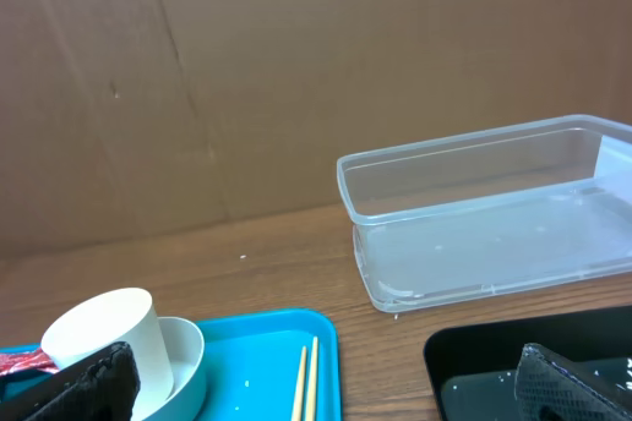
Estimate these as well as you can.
(1) To get closer to the cup seen at (x=114, y=317), which way should the gripper slide sideways in the camera's view, left or right?
Solution: Left
(2) After exchanging the two side halves of this picture, would the right half contain the cup seen at (x=114, y=317)?
Solution: Yes
